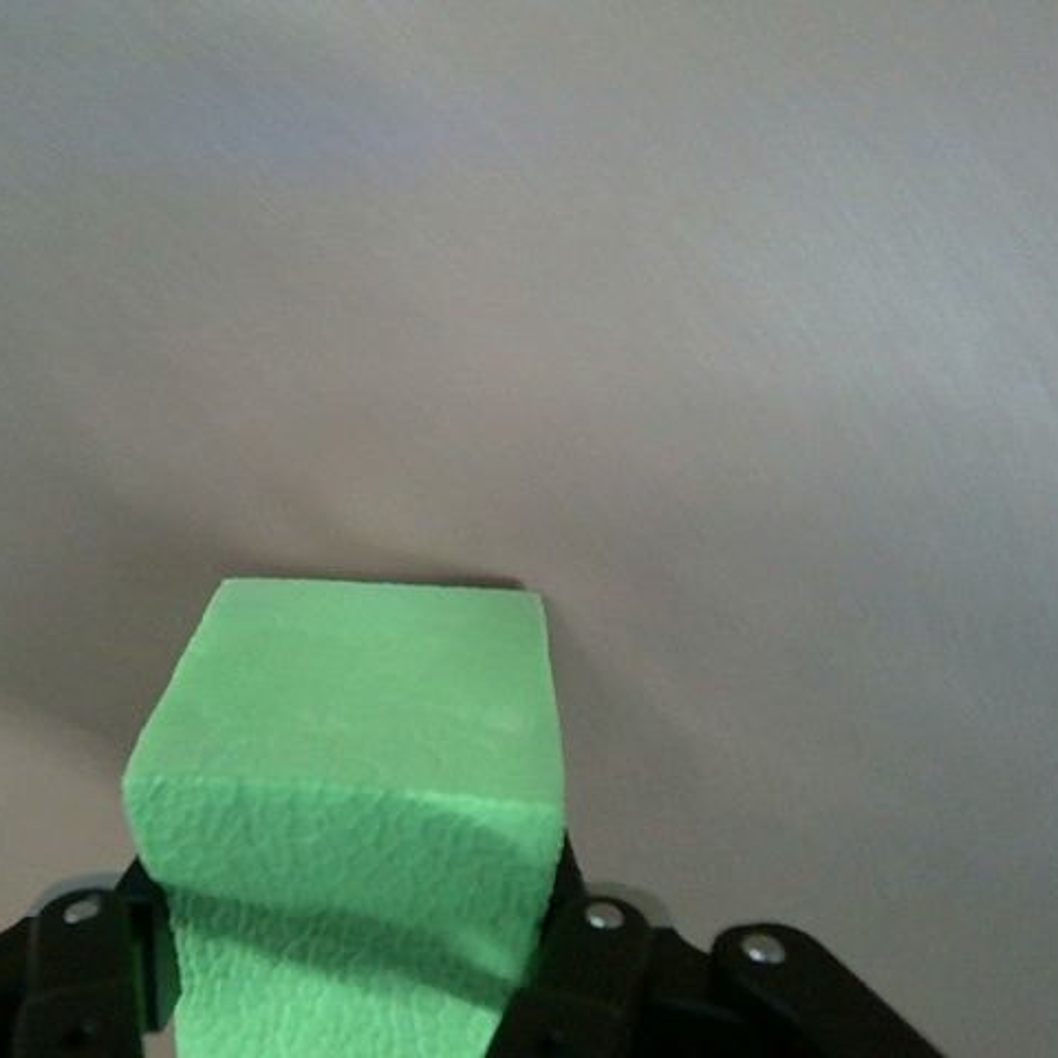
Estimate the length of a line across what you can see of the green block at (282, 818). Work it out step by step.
Real size: about 5.7 cm
Opposite edges: (131, 818), (563, 818)
Size in the image = 563 - 131 = 432 px
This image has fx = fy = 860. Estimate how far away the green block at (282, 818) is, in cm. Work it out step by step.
Distance = focal length * real size / size in the image = 860 * 5.7 / 432 = 11.3 cm
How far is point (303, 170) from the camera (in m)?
0.14
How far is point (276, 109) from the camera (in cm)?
13.8
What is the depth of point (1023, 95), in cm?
12.9
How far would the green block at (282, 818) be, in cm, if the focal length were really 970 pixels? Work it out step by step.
Distance = focal length * real size / size in the image = 970 * 5.7 / 432 = 12.8 cm
